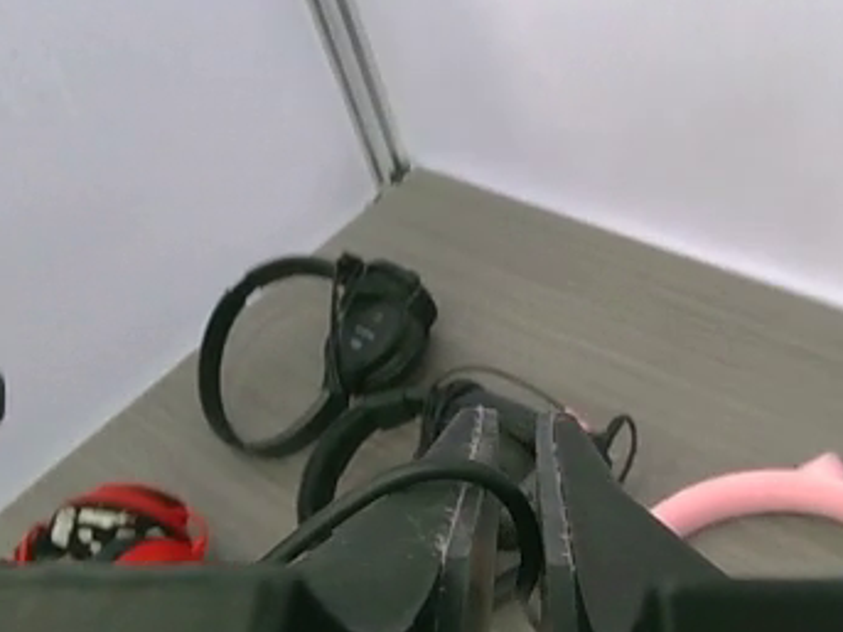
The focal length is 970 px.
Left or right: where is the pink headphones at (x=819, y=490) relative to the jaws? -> Pretty sure it's right.
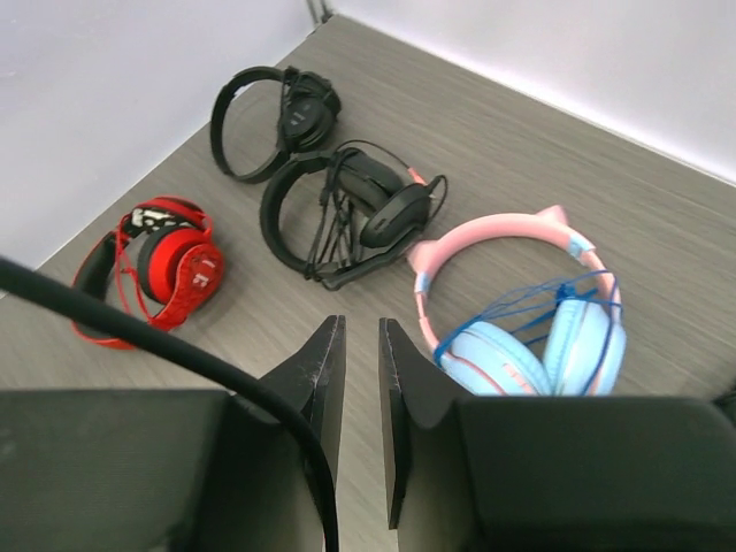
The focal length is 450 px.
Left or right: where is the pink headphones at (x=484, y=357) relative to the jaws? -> Pretty sure it's right.
